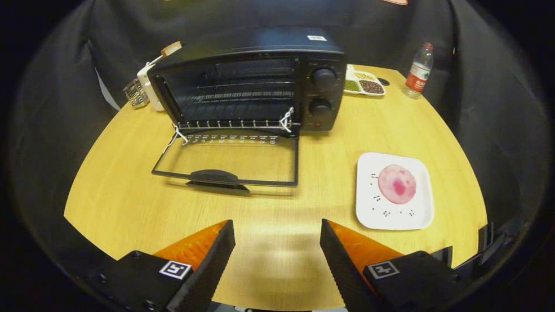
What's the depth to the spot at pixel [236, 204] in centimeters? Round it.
27 cm.
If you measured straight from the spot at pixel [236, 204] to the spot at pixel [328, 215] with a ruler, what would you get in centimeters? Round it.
14 cm.
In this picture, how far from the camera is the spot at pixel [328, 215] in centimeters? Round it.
24 cm.
